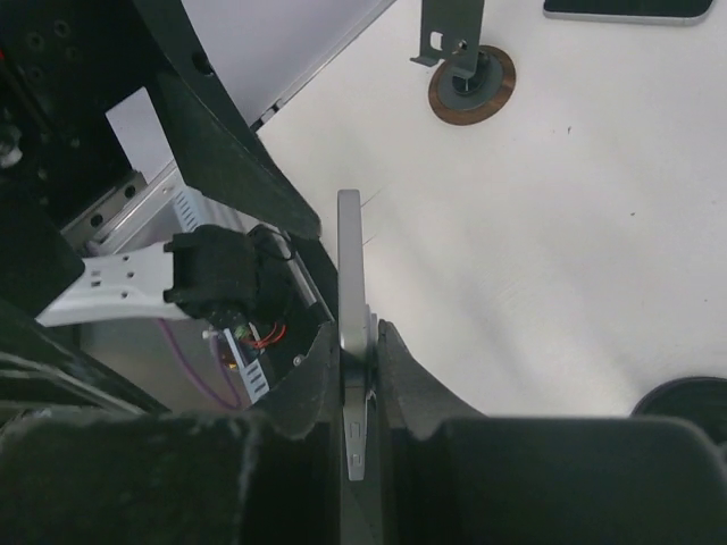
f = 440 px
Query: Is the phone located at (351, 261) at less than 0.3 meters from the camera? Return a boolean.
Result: true
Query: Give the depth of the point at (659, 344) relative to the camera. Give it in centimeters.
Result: 35.0 centimeters
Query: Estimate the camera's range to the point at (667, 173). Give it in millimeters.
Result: 377 millimeters
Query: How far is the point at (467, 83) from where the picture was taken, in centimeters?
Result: 47.0 centimeters
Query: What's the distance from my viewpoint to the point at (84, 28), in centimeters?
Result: 15.1 centimeters
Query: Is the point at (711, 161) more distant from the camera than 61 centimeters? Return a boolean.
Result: false
